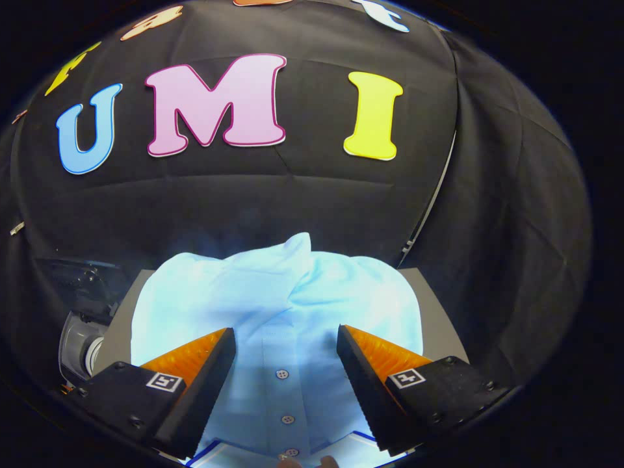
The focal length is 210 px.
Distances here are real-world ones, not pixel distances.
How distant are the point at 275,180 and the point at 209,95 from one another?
306 millimetres

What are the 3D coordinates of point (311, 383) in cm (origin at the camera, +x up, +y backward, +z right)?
(-12.3, -11.7, 0.4)

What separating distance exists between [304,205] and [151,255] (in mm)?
533

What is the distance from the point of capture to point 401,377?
2.57 inches

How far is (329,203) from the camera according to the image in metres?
0.578

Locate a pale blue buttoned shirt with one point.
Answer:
(281, 299)

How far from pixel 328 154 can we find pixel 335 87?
207 mm

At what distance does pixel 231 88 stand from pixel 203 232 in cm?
45.3

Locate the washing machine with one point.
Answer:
[82,338]

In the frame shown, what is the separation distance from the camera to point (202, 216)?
52.5cm

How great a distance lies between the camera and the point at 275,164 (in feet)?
1.600

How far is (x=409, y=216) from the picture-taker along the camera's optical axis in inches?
25.74

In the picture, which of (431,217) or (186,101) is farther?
(431,217)

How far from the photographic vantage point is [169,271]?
18.5 cm

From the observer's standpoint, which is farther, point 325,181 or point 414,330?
point 325,181

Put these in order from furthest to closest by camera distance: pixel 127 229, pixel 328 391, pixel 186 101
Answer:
1. pixel 127 229
2. pixel 186 101
3. pixel 328 391

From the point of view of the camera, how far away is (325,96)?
1.326 feet

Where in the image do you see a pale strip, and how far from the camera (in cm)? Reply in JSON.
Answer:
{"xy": [431, 203], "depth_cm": 63.0}

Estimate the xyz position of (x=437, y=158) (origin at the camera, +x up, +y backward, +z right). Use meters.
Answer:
(0.269, -0.543, 0.400)

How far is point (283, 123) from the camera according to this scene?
1.416ft
